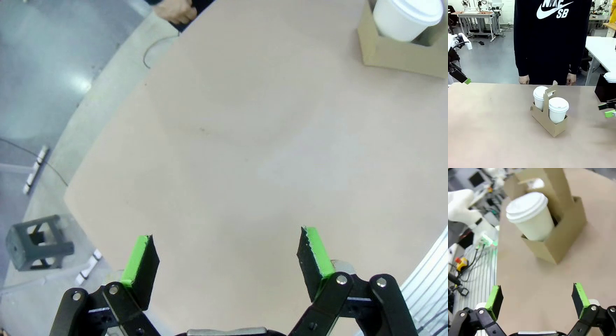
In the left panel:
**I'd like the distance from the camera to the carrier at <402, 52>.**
~285 millimeters.

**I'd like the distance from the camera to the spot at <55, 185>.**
~1680 millimeters.

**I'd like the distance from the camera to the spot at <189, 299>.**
~410 millimeters.

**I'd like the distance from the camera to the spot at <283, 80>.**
~393 millimeters.

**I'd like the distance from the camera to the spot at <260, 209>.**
~391 millimeters.

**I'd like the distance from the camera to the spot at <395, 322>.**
~62 millimeters.

